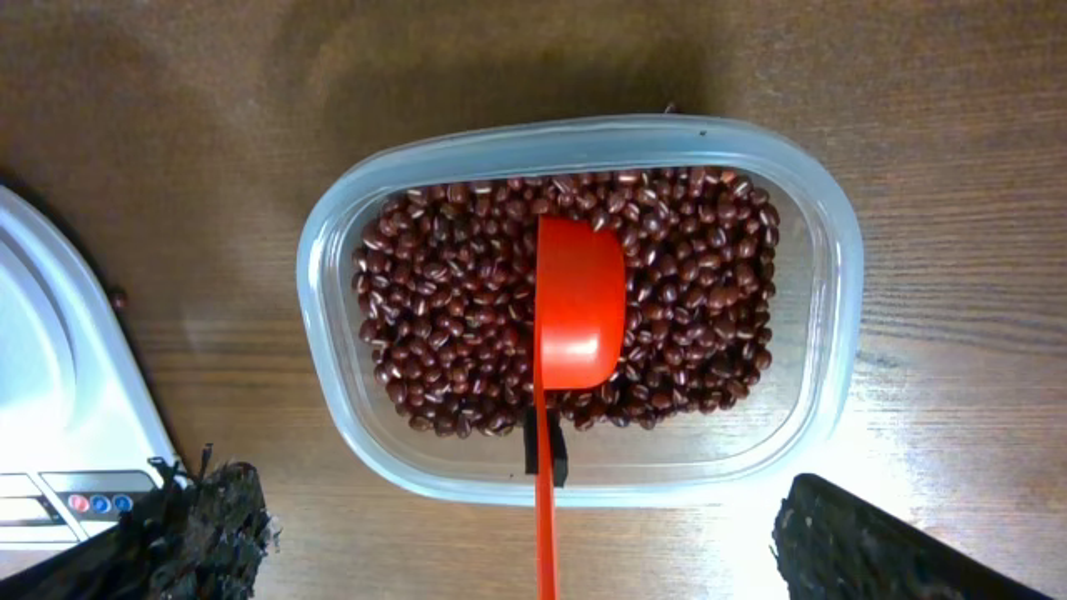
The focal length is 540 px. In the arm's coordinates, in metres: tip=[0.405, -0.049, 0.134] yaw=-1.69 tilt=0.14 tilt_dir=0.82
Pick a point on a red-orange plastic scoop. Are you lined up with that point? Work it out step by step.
Red-orange plastic scoop: pixel (579, 305)
Spot straight below the gripper: (557, 329)
Offset right in the image ≈ 0.007 m
Offset up in the image ≈ 0.007 m
Image right, in the arm's axes = (cos(yaw), sin(yaw)) = (cos(-1.69), sin(-1.69)) = (-0.119, -0.993)
Image up, in the arm's axes = (-sin(yaw), cos(yaw)) = (0.993, -0.119)
Move = offset right × image right + offset up × image up = 0.007 × (-0.119, -0.993) + 0.007 × (0.993, -0.119) = (0.006, -0.008) m
New position = tip + move = (0.405, -0.049) + (0.006, -0.008) = (0.411, -0.057) m
Length of the move = √(0.006² + (-0.008)²) = 0.010 m
Lined up (within 0.02 m)? 0.010 < 0.02, so yes
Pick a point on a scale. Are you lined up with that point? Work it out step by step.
Scale: pixel (84, 434)
Spot straight below the gripper: (557, 329)
Offset right in the image ≈ -0.237 m
Offset up in the image ≈ -0.091 m
Image right, in the arm's axes = (cos(yaw), sin(yaw)) = (cos(-1.69), sin(-1.69)) = (-0.119, -0.993)
Image up, in the arm's axes = (-sin(yaw), cos(yaw)) = (0.993, -0.119)
Move = offset right × image right + offset up × image up = -0.237 × (-0.119, -0.993) + (-0.091) × (0.993, -0.119) = (-0.062, 0.246) m
New position = tip + move = (0.405, -0.049) + (-0.062, 0.246) = (0.343, 0.197) m
Length of the move = √((-0.062)² + 0.246²) = 0.254 m
Lined up (within 0.02 m)? 0.254 ≥ 0.02, so no
